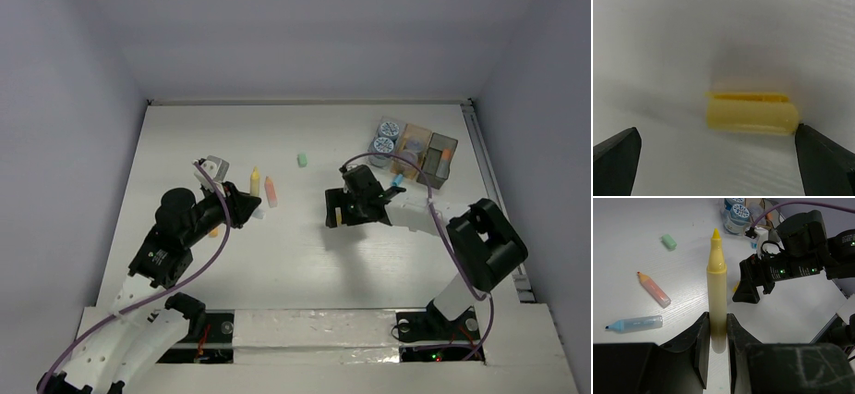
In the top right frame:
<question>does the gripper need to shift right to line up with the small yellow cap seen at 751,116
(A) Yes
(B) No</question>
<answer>(A) Yes</answer>
